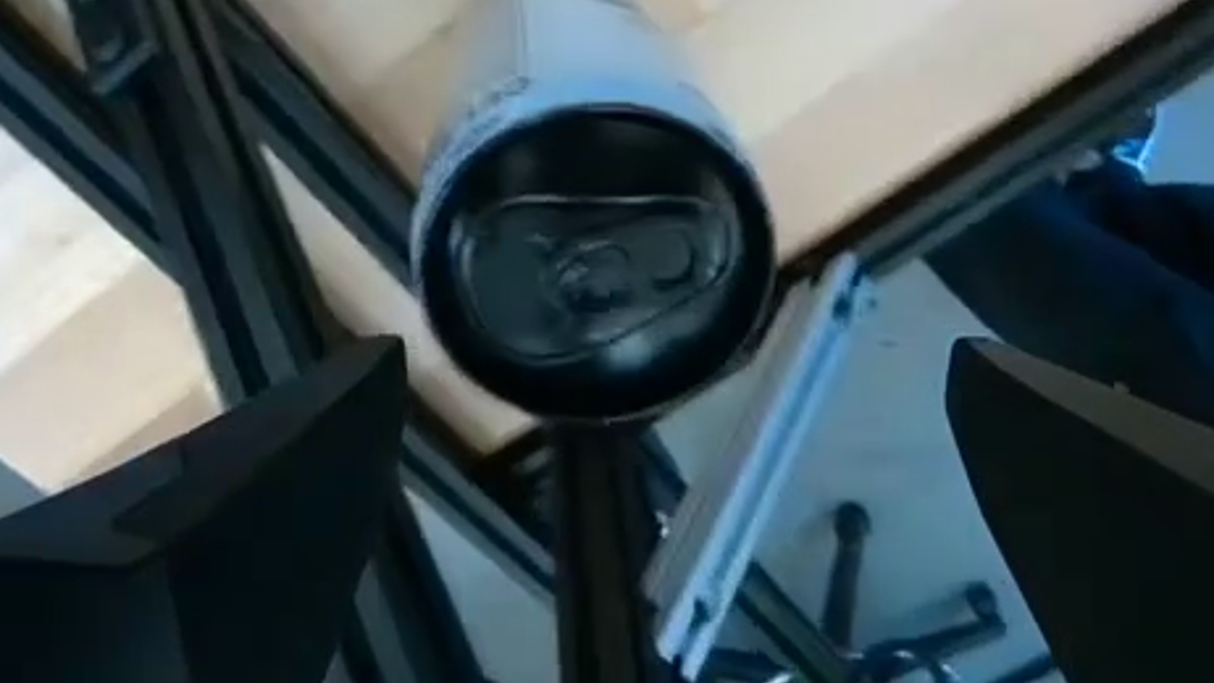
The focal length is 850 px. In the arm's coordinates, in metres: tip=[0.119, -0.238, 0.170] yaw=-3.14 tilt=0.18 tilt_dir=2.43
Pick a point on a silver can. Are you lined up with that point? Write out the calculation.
Silver can: at (587, 240)
Spot straight below the gripper: (636, 263)
Error right in the picture ≈ -0.008 m
Error up in the picture ≈ 0.004 m
Picture right, in the arm's axes = (cos(yaw), sin(yaw)) = (cos(-3.14), sin(-3.14)) = (-1.000, -0.002)
Picture up, in the arm's axes = (-sin(yaw), cos(yaw)) = (0.002, -1.000)
Move = error right × picture right + error up × picture up = -0.008 × (-1.000, -0.002) + 0.004 × (0.002, -1.000) = (0.008, -0.004) m
New position = tip + move = (0.119, -0.238) + (0.008, -0.004) = (0.127, -0.242) m
Length of the move = √(0.008² + (-0.004)²) = 0.009 m
Lined up (within 0.02 m)? 0.009 < 0.02, so yes
